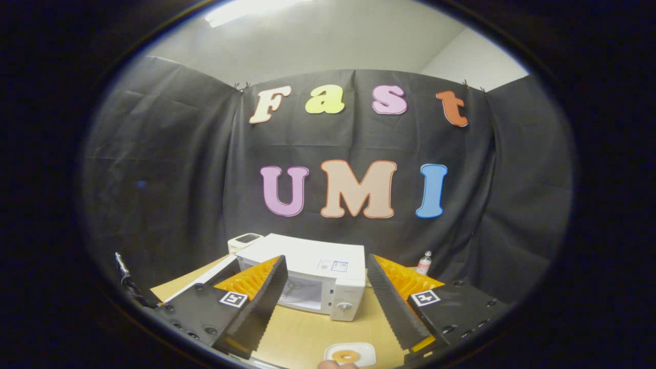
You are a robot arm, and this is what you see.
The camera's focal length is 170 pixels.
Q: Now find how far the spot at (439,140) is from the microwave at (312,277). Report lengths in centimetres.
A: 90.8 cm
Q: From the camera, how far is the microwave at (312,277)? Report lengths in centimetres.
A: 40.7 cm
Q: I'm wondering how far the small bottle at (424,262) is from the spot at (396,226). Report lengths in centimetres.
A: 26.7 cm
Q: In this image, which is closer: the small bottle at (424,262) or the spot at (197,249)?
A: the small bottle at (424,262)
